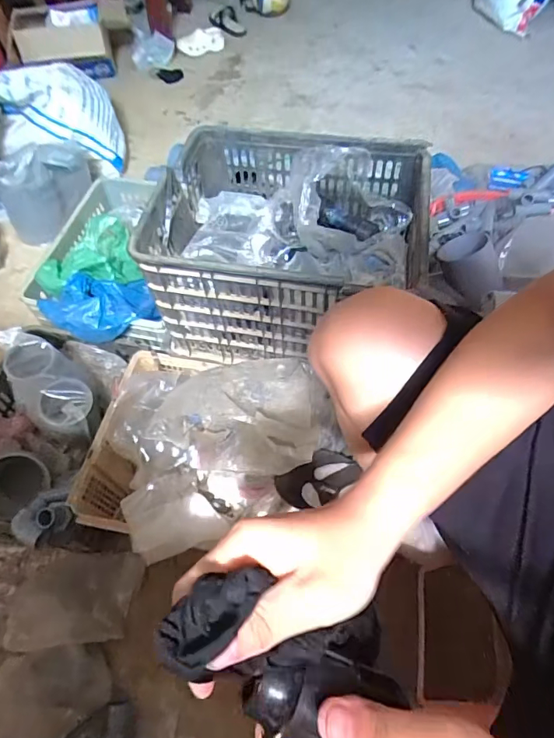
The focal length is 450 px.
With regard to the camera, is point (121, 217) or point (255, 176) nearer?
point (255, 176)

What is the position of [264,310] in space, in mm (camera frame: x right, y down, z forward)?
(-21, -94, 729)

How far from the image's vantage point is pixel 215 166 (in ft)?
2.98

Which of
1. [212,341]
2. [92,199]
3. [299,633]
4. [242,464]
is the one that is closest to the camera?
[299,633]

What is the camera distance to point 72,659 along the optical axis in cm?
77.6

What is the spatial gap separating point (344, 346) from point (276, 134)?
573 mm

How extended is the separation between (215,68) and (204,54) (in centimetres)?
8.9

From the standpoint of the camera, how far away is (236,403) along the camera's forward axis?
73.9 centimetres

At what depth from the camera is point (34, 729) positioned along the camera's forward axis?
0.70 meters

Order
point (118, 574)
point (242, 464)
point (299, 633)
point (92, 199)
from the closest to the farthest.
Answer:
1. point (299, 633)
2. point (242, 464)
3. point (118, 574)
4. point (92, 199)

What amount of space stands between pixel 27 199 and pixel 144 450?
982mm

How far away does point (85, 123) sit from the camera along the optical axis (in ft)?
5.06

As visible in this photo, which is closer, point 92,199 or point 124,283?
point 124,283

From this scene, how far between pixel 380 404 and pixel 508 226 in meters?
0.89

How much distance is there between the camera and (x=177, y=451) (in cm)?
87.7

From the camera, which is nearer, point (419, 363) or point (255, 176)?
point (419, 363)

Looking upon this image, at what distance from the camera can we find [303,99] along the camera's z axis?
1.95m

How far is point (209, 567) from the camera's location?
0.23 metres

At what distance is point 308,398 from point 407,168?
1.569 feet

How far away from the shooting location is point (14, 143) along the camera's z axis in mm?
1536

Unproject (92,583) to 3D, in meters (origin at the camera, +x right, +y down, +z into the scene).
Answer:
(-0.380, 0.443, 0.938)

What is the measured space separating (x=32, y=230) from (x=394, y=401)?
1.48 meters

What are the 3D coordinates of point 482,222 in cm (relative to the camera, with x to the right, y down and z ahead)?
(49.2, -35.2, 108.2)
